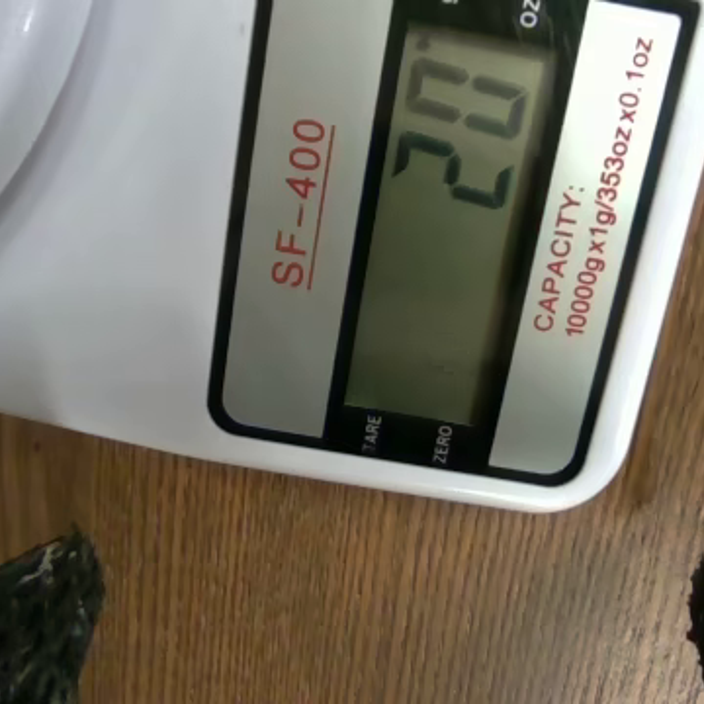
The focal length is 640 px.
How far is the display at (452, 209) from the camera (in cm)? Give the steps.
True span ≈ 5.2 cm
Edge pixels: (418, 414), (481, 38)
Span in pixels = √((481 − 418)² + (414 − 38)²) = 381 px
Distance from the camera = focal length × true span / span in pixels = 640 × 5.2 / 381 = 8.7 cm
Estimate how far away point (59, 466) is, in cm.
12.3
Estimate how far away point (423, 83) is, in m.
0.083
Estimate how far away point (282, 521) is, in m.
0.120
